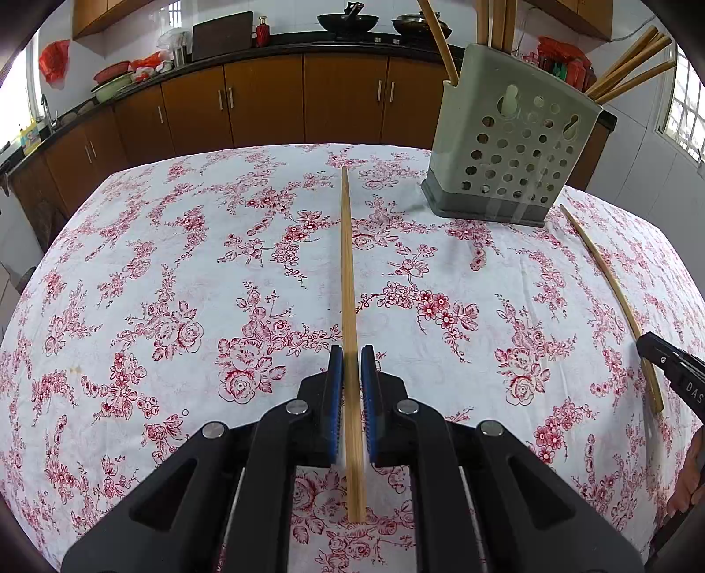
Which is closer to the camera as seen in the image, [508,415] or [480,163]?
[508,415]

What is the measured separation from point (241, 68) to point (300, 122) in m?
0.416

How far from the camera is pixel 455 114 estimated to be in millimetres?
153

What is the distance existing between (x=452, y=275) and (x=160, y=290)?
19.3 centimetres

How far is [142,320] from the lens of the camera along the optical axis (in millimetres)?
132

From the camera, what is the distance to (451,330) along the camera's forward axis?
0.142 meters

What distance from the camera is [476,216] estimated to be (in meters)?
0.211

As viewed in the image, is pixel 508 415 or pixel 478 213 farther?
pixel 478 213

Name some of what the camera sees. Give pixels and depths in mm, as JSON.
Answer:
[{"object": "green perforated utensil holder", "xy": [511, 149], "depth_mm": 159}, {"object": "bamboo chopstick", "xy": [347, 273], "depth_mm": 155}]

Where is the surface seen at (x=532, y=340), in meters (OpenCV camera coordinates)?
(0.111, 0.033, 0.138)

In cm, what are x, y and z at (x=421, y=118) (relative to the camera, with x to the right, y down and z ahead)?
(34.0, -81.4, 110.5)

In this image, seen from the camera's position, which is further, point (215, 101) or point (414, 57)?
point (215, 101)

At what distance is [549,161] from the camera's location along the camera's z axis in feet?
0.534

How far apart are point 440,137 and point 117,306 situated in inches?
10.72

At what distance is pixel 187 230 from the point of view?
18.5 centimetres

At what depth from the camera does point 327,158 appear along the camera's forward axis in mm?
258

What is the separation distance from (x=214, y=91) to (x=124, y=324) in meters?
1.340

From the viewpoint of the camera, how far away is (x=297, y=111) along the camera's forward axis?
3.514 ft
